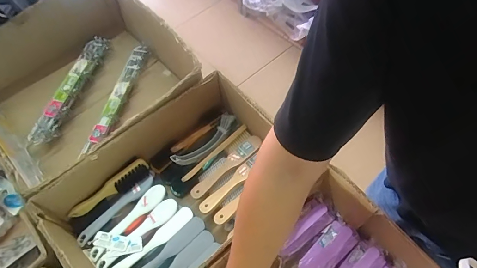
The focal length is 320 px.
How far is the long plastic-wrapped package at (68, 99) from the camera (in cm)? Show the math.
Endpoints: (103, 37), (35, 148)
Real size ≈ 32.4 cm
Size in pixels = sqrt((103 - 35)^2 + (148 - 37)^2) = 130 px
Depth = focal length * real size / size in pixels = 320 * 32.4 / 130 = 79.8 cm
